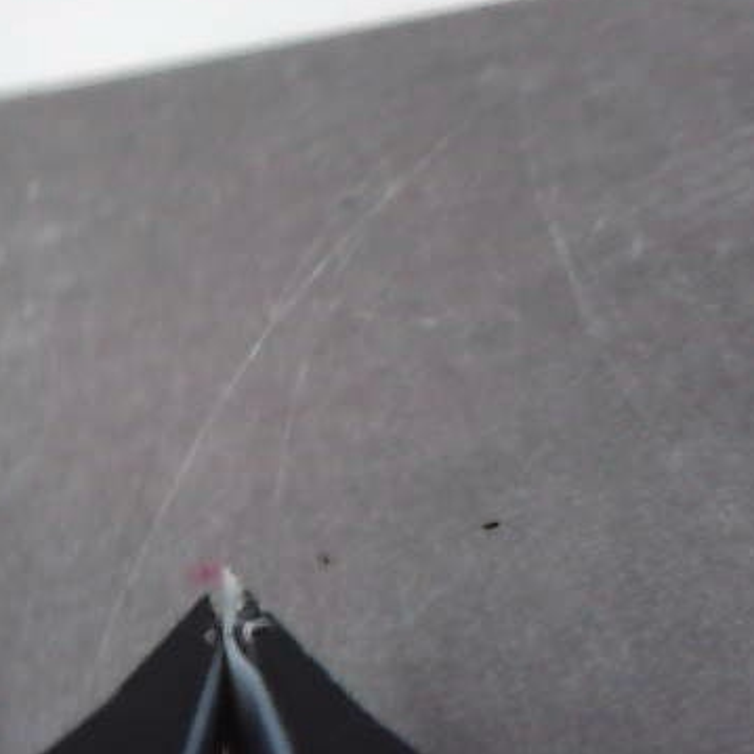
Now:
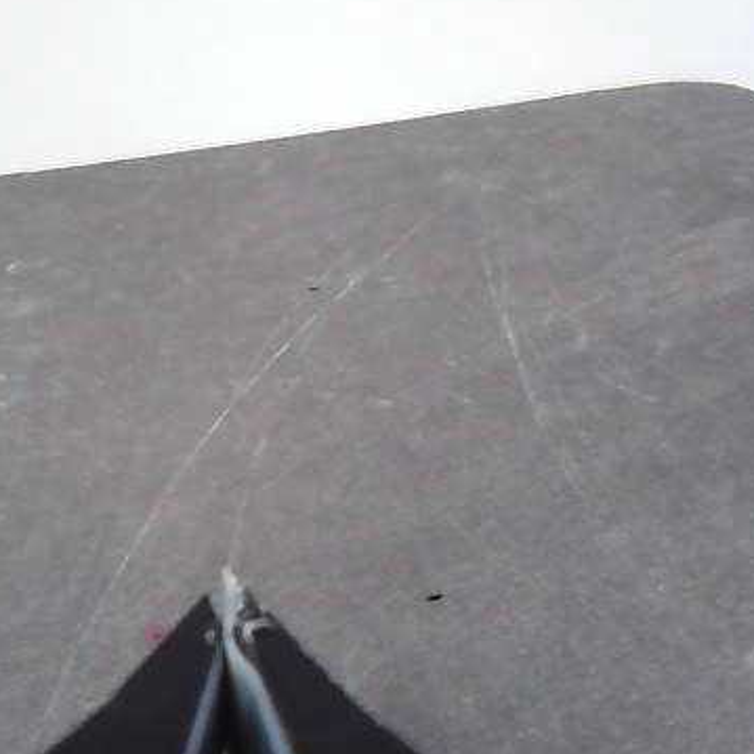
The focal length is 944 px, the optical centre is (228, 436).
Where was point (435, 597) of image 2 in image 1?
[492, 525]
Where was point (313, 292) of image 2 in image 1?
[349, 206]
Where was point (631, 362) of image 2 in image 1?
[690, 267]
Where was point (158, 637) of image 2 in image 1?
[207, 575]
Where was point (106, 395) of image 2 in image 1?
[138, 325]
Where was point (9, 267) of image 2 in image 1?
[30, 191]
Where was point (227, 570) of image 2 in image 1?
[274, 503]
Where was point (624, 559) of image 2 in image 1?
[691, 480]
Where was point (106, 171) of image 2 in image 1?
[124, 84]
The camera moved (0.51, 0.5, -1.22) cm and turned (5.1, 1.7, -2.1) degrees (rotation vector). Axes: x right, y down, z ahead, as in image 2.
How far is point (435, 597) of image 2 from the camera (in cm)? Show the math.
Match in image 1: (492, 525)
Lens distortion: small
Without the rotation = (492, 525) rotated by (-5.1, -1.7, 2.1) degrees = (460, 619)
Shift in x = 460 − 435 = 25 px
Pixels from centre = 460 − 228 = 232 px
Depth = (focal length × move right − pixels from centre × move ahead) ÷ shift = (944 × 0.51 − 232 × (-1.22)) ÷ 25 = (481.44 − (-283.04)) ÷ 25 = 764.48 ÷ 25 = 30.6 cm
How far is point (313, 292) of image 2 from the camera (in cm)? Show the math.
Match in image 1: (349, 206)
Lens distortion: small
Without the rotation = (349, 206) rotated by (-5.1, -1.7, 2.1) degrees = (325, 298)
Shift in x = 325 − 313 = 12 px
Pixels from centre = 325 − 228 = 97 px
Depth = (focal length × move right − pixels from centre × move ahead) ÷ shift = (944 × 0.51 − 97 × (-1.22)) ÷ 12 = (481.44 − (-118.34)) ÷ 12 = 599.78 ÷ 12 = 50.0 cm
